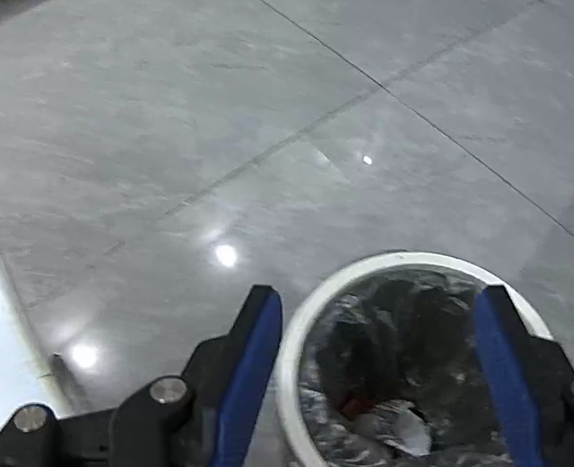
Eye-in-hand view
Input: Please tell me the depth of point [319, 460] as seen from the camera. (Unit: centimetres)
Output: 33.6
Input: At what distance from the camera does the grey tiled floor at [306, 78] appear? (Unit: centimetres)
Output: 95.2
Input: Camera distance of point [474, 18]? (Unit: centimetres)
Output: 114.4
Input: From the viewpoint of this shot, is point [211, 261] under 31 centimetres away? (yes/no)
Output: No.
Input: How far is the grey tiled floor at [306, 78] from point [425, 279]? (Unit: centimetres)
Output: 64.7
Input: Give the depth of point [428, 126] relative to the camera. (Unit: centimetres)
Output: 89.7
